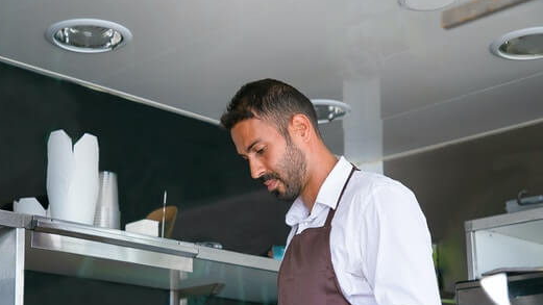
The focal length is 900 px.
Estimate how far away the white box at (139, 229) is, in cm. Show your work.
Opposite edges: (125, 225), (159, 231)
True span: about 10.7 cm
Span in the image = sqrt((159 - 125)^2 + (231 - 225)^2) = 35 px
Distance from the camera = focal length * true span / span in the image = 900 * 10.7 / 35 = 275.1 cm
